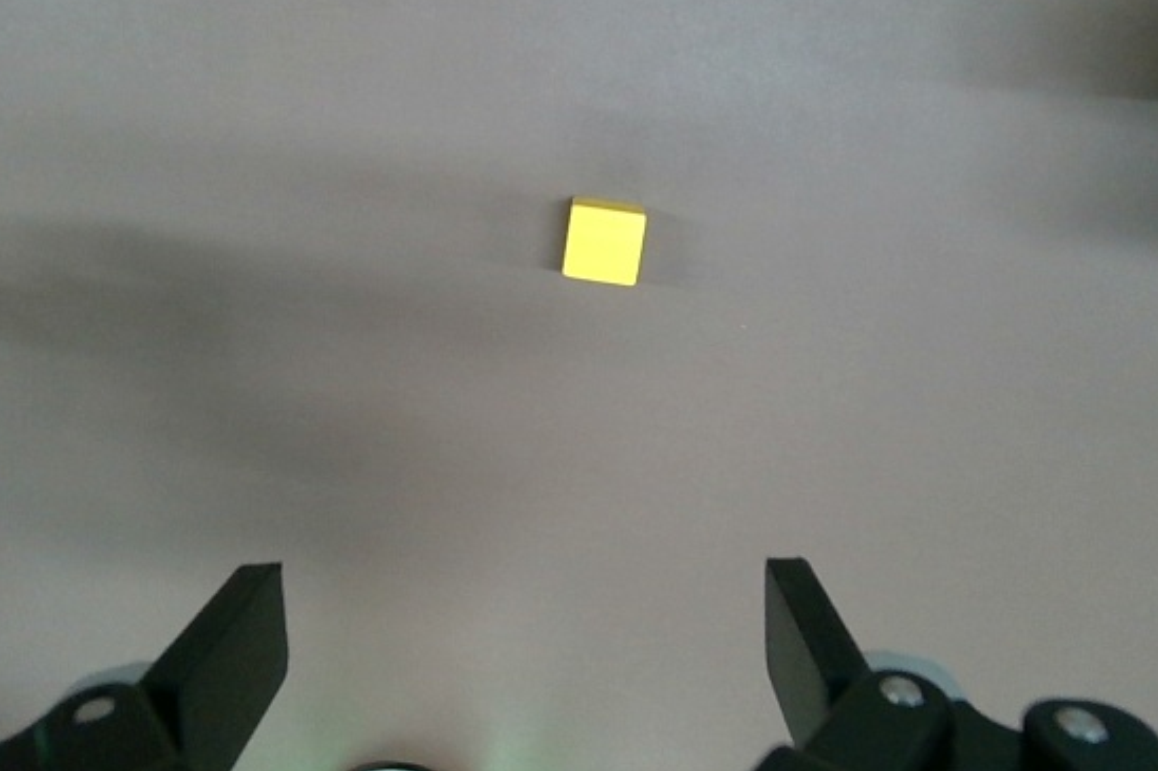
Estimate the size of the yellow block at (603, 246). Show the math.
Real size ≈ 5.3 cm
Opposite edges: (599, 282), (610, 202)
Apparent size = √((610 - 599)² + (282 - 202)²) = 81 px
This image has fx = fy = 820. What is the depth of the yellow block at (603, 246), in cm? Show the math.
Distance from the camera = focal length × real size / apparent size = 820 × 5.3 / 81 = 53.7 cm
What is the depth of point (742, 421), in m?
0.615
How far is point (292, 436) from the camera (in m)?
0.627
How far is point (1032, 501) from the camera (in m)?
0.624
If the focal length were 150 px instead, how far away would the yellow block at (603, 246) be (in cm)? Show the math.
Distance from the camera = focal length × real size / apparent size = 150 × 5.3 / 81 = 9.8 cm
